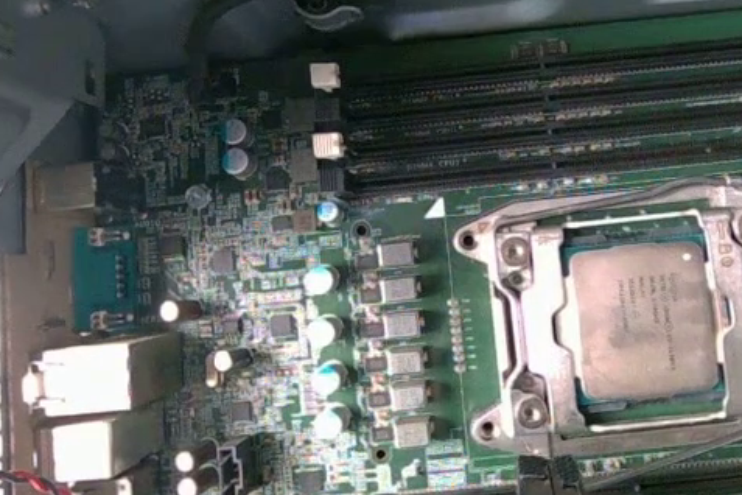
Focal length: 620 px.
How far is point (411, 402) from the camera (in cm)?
17.6
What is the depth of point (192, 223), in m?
0.19
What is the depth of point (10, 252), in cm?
15.5
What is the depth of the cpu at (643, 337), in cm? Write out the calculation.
Real size ≈ 4.3 cm
Edges: (633, 245), (650, 398)
Size in the image = √((650 − 633)² + (398 − 245)²) = 154 px
Depth = focal length × real size / size in the image = 620 × 4.3 / 154 = 17.3 cm
